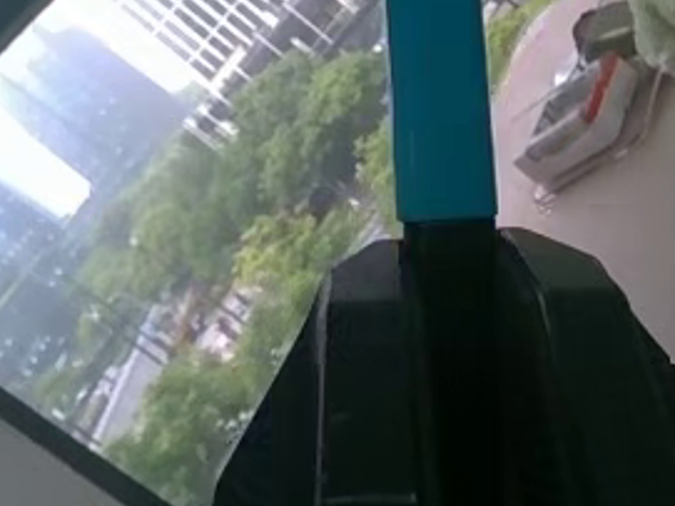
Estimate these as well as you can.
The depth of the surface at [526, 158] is 0.544 m.
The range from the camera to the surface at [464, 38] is 0.093 m.
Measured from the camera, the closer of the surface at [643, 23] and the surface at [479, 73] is the surface at [479, 73].
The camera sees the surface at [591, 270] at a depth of 0.084 m.
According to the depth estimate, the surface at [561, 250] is 0.089 m from the camera.
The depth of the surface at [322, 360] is 0.076 m.
